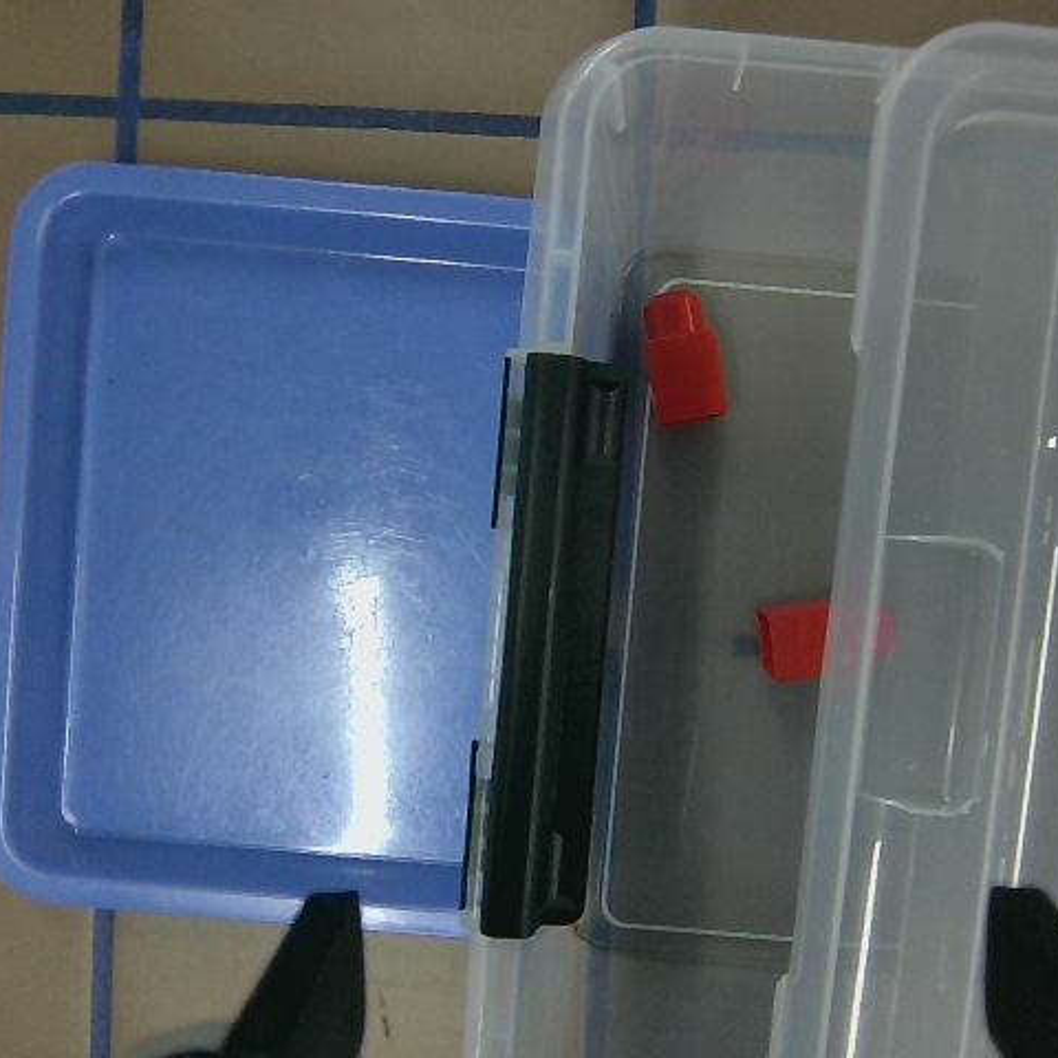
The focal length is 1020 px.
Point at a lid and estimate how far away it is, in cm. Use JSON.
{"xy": [239, 589], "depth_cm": 47.9}
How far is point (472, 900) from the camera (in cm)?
31.6
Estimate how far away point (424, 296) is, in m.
0.47
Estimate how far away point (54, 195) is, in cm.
44.8
